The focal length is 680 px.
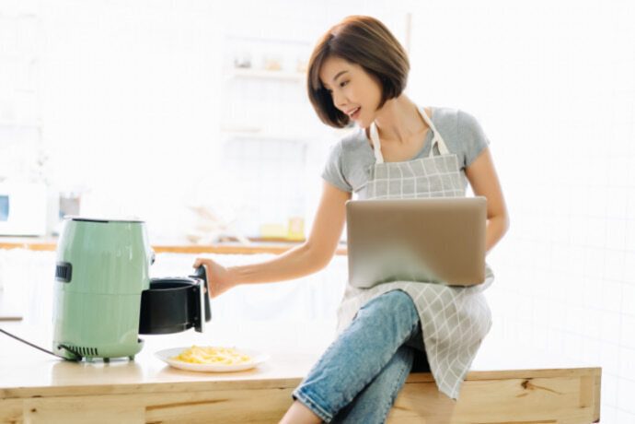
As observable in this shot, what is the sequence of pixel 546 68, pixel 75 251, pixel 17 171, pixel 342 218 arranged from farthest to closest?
1. pixel 17 171
2. pixel 546 68
3. pixel 342 218
4. pixel 75 251

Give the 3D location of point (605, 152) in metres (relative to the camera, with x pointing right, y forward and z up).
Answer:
(0.99, 2.34, 0.21)

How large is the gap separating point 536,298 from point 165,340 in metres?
1.76

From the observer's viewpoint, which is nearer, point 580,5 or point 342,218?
point 342,218

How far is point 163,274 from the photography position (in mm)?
3268

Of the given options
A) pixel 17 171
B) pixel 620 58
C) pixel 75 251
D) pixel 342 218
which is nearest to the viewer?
pixel 75 251

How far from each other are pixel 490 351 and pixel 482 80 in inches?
76.9

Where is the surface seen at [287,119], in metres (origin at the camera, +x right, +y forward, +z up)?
(-0.18, 4.09, 0.56)

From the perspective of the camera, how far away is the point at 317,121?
13.5ft

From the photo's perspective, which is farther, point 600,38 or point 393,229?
point 600,38

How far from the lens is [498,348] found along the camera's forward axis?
1574 millimetres

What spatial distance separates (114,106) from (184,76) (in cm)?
43

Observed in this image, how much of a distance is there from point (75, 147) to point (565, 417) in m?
3.11

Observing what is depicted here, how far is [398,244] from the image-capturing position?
52.5 inches

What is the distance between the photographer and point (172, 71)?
12.7 feet

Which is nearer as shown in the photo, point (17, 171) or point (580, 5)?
point (580, 5)

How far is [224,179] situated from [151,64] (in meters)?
0.81

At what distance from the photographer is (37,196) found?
137 inches

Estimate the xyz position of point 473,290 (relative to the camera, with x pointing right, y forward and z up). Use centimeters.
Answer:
(33, 143, -17)

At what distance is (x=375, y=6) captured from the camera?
162 inches

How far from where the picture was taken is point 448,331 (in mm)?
1327

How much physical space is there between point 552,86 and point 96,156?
2.45 metres

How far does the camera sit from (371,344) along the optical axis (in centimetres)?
118
